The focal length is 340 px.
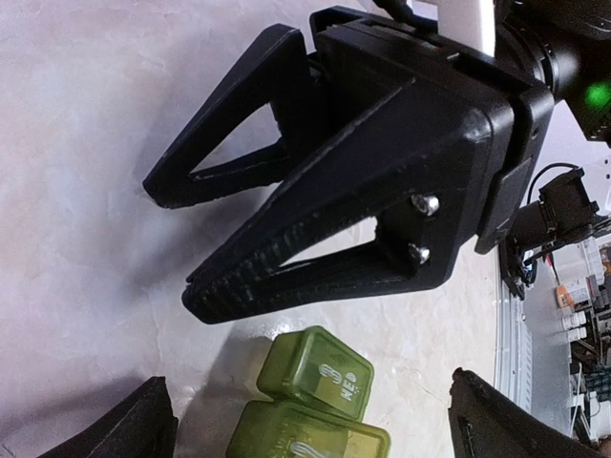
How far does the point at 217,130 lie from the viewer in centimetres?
11.0

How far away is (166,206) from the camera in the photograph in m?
0.118

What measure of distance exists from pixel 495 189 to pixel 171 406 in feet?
0.386

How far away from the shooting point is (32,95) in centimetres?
9.5

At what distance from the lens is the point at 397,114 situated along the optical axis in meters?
0.067

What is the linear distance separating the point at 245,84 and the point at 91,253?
7.7 centimetres

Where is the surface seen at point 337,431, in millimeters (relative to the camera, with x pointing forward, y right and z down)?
(93, 10, 64)

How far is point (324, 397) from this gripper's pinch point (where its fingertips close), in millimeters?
14

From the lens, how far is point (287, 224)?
7.1 cm

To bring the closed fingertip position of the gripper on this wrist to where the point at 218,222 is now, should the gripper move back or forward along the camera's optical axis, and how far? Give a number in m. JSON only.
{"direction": "forward", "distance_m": 0.043}

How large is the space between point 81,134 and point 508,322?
417 millimetres

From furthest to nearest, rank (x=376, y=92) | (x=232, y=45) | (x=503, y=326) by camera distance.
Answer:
1. (x=503, y=326)
2. (x=232, y=45)
3. (x=376, y=92)

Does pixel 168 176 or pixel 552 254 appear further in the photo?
pixel 552 254

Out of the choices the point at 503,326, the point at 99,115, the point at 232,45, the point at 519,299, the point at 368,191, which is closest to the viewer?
the point at 368,191

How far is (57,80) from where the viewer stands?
0.342ft

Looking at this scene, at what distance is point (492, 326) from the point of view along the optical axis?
11.60 inches

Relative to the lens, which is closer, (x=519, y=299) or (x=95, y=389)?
(x=95, y=389)

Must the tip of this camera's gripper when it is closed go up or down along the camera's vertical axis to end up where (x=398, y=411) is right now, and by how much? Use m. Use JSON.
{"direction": "down", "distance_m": 0.052}

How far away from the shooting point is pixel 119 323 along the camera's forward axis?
97mm

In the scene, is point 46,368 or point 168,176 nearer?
point 46,368

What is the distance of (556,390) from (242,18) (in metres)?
0.683

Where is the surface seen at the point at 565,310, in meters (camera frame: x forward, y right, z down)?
(0.617, 0.611, 0.192)

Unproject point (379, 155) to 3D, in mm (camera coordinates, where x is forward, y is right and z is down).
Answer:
(66, 15, -15)

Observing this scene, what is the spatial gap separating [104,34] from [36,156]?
0.253 feet

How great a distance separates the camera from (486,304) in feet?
0.982

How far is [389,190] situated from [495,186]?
3.2 centimetres

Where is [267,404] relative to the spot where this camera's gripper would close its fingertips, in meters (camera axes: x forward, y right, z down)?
(0.005, -0.014, 0.006)
